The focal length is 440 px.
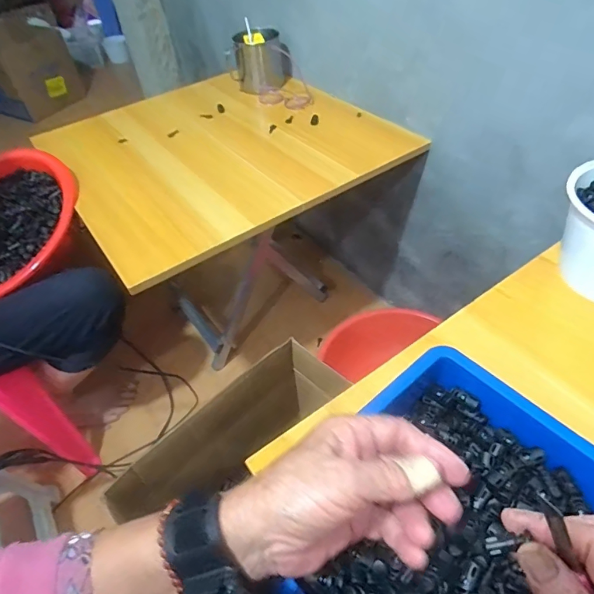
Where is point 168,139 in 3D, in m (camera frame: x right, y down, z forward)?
(-0.261, -0.321, 0.896)

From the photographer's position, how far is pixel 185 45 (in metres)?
1.583

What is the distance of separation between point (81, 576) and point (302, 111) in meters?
0.900

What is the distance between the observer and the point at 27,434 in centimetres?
106.0

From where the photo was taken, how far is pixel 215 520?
0.828 ft

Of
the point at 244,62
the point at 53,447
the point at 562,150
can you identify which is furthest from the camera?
the point at 244,62

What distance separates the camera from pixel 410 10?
71.8 centimetres

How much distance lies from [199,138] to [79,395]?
62.6cm

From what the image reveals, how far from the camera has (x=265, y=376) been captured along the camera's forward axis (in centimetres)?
75.4

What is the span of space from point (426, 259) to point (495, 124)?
361 mm

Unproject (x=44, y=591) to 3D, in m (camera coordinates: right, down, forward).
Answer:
(-0.147, 0.172, 0.257)

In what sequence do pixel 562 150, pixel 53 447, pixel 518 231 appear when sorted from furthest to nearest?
1. pixel 53 447
2. pixel 518 231
3. pixel 562 150

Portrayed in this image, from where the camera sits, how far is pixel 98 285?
740 mm

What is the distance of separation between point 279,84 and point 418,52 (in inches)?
16.02

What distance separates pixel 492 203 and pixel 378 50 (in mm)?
364

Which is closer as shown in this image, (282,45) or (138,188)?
(138,188)

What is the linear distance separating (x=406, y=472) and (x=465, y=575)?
12.2 cm

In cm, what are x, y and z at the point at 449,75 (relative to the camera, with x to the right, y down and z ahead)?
(25.1, -36.4, 72.5)

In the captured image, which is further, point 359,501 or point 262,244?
point 262,244

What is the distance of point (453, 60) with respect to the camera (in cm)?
70.5

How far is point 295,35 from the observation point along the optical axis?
3.358 feet

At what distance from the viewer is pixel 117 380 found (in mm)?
1028

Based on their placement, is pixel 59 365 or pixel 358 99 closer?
pixel 59 365
